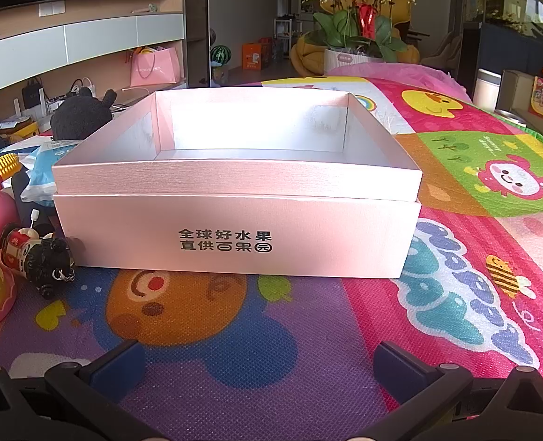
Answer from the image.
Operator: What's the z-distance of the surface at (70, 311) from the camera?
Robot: 164 millimetres
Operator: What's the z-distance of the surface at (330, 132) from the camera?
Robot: 342 millimetres
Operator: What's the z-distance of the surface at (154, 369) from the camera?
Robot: 139 millimetres
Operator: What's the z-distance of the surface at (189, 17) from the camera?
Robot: 2226 millimetres
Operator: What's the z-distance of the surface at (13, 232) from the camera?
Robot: 179 millimetres
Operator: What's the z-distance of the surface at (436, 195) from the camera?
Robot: 320 millimetres
